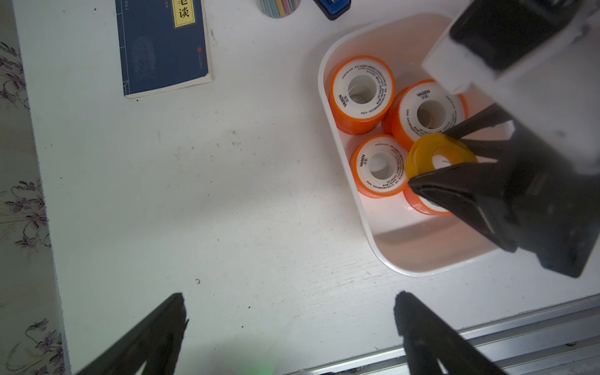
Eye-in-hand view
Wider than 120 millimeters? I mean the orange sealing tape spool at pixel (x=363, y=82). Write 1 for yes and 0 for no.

0

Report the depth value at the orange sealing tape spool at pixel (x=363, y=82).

About 24.1 centimeters

